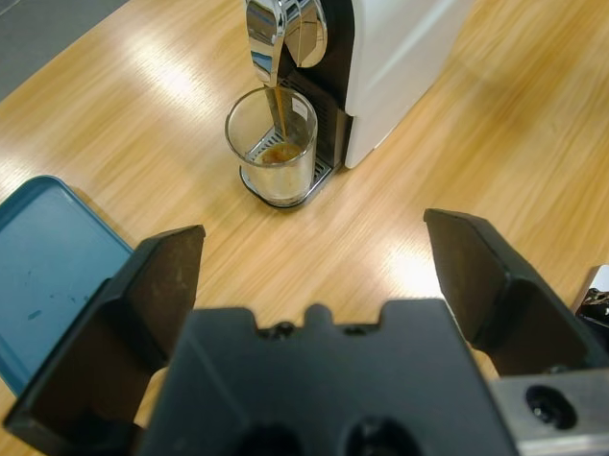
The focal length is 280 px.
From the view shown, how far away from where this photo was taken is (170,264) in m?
0.10

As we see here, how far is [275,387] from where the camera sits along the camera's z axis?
45 mm

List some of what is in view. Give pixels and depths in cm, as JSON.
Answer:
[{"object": "chrome spout", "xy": [282, 36], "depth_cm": 17.5}, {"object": "coffee", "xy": [279, 153], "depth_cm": 30.8}]

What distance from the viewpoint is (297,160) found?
232 millimetres

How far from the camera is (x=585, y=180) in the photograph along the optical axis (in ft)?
1.07

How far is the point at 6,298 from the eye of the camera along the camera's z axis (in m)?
0.29

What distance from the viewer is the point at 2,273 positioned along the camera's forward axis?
0.996ft

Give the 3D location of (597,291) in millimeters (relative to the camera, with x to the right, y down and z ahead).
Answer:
(293, 63, 268)

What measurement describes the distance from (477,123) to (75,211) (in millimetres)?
483

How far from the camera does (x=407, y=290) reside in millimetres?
291

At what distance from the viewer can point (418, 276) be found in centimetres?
29.6

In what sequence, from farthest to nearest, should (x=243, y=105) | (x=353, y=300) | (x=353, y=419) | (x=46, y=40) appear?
(x=46, y=40) → (x=353, y=300) → (x=243, y=105) → (x=353, y=419)

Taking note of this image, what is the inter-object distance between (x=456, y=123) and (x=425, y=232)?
0.15 m

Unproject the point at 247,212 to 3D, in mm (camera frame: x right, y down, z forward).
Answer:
(-64, -17, 322)

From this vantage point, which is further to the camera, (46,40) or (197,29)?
(46,40)

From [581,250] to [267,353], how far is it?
0.40 meters

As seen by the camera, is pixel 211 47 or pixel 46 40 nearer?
pixel 211 47

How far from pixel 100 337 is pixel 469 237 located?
109 millimetres
